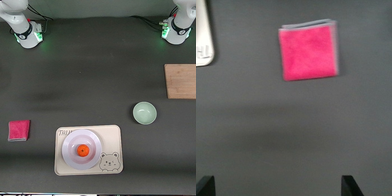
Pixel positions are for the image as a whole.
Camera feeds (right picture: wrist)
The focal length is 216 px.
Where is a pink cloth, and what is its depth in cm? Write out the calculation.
Position in the image: (309, 49)
Endpoints: (280, 52), (337, 47)
Size in pixels = sqrt((337 - 280)^2 + (52 - 47)^2) = 57 px
Physical size: about 12.4 cm
Distance from the camera = focal length * physical size / size in pixels = 216 * 12.4 / 57 = 47.0 cm
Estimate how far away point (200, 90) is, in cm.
55.9
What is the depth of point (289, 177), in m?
0.575
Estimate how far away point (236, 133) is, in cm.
57.2
